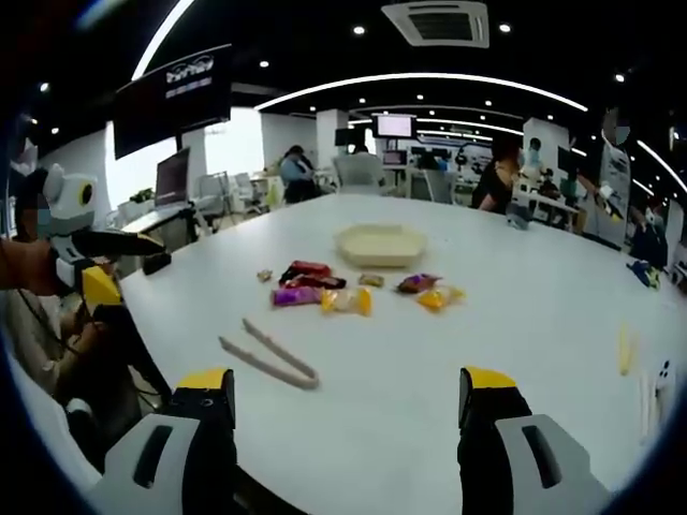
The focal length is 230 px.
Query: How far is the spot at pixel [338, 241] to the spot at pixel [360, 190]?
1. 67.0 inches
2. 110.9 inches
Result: 1. 67.0 inches
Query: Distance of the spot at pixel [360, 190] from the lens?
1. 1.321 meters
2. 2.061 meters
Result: 2. 2.061 meters
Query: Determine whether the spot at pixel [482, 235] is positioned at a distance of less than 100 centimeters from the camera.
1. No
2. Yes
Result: 2. Yes
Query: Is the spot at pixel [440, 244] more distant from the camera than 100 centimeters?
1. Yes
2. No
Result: 2. No
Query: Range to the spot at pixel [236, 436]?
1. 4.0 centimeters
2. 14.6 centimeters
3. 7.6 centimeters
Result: 2. 14.6 centimeters
